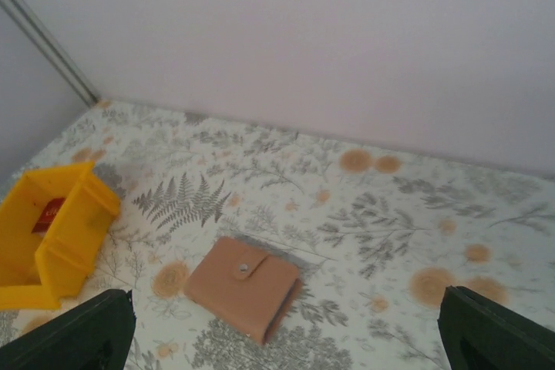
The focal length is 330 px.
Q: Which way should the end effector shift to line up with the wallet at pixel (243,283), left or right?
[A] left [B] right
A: [A]
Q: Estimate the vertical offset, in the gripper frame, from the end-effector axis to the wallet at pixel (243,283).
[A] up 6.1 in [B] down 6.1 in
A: [B]
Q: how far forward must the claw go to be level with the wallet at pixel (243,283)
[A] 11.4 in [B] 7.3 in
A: [B]
